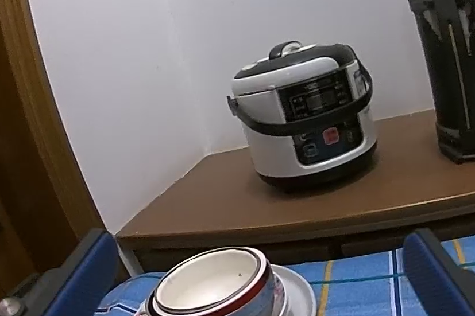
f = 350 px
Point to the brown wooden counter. (x=383, y=200)
